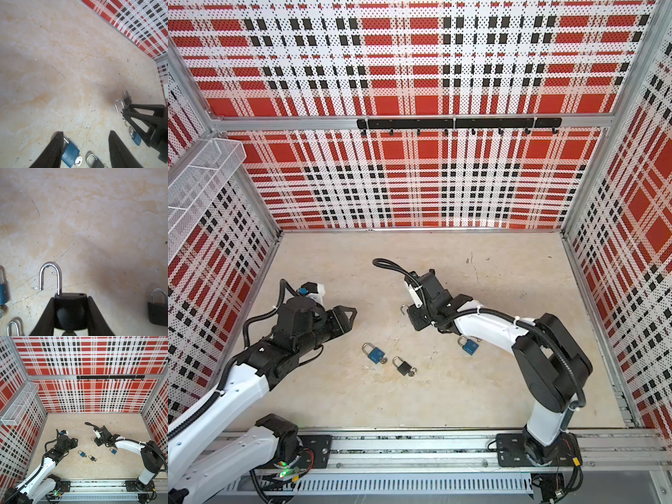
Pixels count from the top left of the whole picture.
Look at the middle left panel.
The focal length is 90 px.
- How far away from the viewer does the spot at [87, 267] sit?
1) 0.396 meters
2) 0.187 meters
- 2) 0.187 meters
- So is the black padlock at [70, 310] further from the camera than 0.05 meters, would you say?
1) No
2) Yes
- 2) Yes
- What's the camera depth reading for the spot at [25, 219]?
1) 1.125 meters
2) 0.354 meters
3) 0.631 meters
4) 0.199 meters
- 4) 0.199 meters
